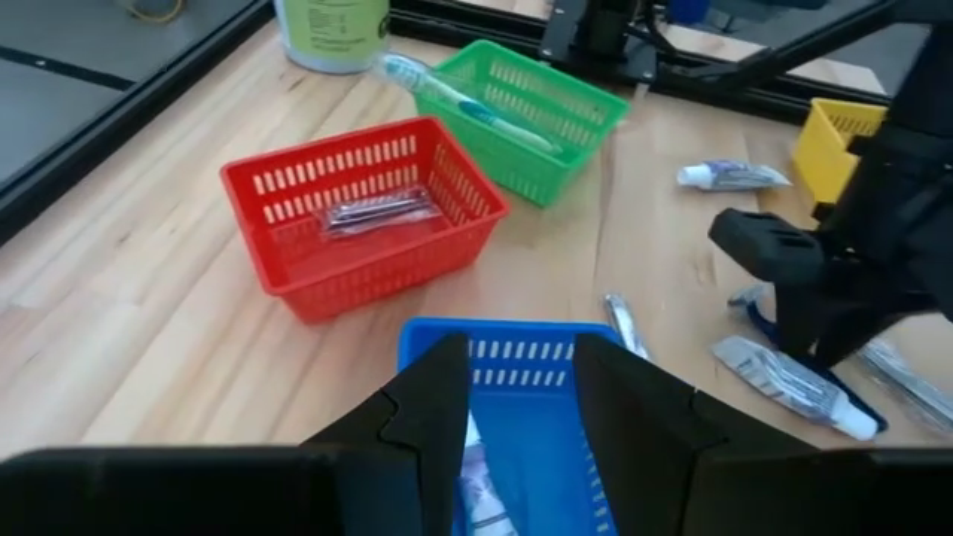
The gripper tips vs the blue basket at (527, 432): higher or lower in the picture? Higher.
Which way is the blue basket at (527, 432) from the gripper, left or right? Right.
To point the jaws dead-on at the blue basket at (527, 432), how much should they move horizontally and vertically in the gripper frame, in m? 0.016 meters right, 0.122 meters down.
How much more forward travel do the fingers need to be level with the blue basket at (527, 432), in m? ~0.128 meters.
